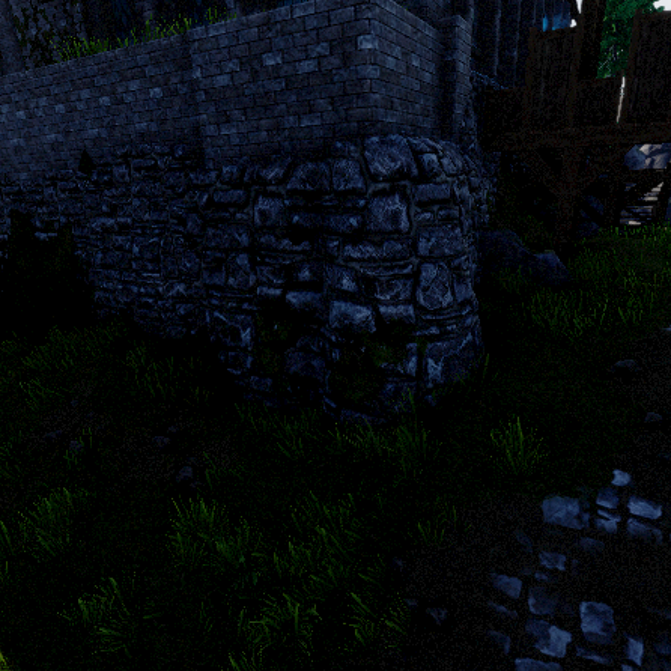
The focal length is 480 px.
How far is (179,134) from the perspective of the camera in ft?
31.2

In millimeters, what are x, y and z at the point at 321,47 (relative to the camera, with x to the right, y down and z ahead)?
(-209, -4347, 7553)

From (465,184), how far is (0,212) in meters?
11.8

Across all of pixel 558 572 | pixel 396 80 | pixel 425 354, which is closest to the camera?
pixel 558 572

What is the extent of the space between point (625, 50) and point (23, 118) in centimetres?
3148

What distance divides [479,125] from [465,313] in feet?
25.1

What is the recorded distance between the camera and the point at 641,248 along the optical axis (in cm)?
1168

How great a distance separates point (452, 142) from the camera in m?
10.2

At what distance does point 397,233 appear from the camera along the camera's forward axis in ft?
23.6

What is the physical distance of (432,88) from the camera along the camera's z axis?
9.46m

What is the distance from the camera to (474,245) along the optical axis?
10.0 meters

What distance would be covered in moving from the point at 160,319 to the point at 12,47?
19.7m

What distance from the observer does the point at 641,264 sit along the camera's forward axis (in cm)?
955

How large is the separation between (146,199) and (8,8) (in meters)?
18.9

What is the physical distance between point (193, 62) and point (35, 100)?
4952mm

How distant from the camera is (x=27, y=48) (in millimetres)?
17491

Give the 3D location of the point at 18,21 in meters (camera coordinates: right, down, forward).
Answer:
(-10.85, -10.70, 17.30)

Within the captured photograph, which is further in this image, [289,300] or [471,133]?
[471,133]

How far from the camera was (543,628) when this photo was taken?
442 cm

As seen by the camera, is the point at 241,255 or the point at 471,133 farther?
the point at 471,133

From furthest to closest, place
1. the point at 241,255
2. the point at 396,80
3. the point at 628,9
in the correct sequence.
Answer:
the point at 628,9 → the point at 241,255 → the point at 396,80

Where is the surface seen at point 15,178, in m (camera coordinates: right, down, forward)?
(-8.05, -3.92, 12.51)

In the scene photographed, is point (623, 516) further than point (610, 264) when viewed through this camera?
No
